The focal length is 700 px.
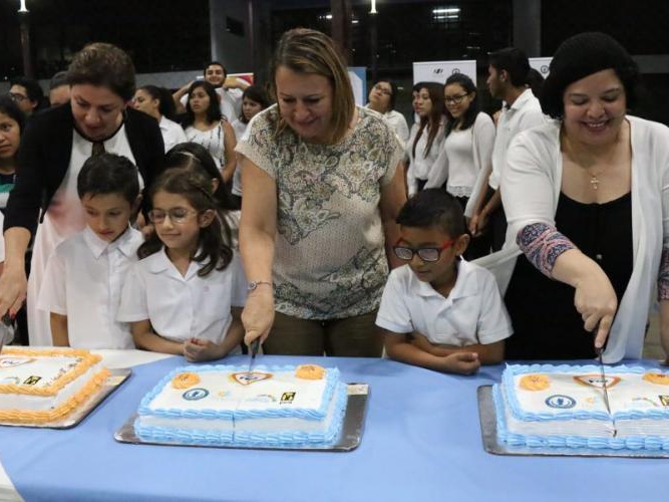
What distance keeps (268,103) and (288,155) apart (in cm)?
344

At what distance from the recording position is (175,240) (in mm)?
1839

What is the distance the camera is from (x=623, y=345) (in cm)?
159

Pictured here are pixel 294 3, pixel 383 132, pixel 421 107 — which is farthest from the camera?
pixel 294 3

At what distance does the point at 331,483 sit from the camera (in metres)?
1.08

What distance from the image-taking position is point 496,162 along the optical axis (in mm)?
3786

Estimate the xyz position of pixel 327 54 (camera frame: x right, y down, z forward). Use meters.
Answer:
(-0.02, -0.44, 1.57)

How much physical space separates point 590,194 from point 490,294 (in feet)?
1.02

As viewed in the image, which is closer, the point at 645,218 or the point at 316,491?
the point at 316,491

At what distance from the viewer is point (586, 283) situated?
1.30 m

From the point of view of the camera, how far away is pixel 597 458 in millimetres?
1134

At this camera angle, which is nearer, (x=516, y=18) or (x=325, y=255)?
(x=325, y=255)

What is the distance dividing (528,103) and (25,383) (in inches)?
110

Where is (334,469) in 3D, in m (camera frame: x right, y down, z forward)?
(0.00, 0.35, 1.12)

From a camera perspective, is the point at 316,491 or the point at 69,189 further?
the point at 69,189

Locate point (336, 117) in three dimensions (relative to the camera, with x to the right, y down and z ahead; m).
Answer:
(0.00, -0.31, 1.66)

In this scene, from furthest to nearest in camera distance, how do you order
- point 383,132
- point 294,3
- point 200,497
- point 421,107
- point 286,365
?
1. point 294,3
2. point 421,107
3. point 383,132
4. point 286,365
5. point 200,497

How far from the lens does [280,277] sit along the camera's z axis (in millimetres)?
1851

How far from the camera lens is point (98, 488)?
1089mm

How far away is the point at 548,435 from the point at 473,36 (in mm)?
6915

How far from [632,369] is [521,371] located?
221 millimetres

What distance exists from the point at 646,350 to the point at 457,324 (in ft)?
7.66

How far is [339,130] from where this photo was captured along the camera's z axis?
5.56 feet
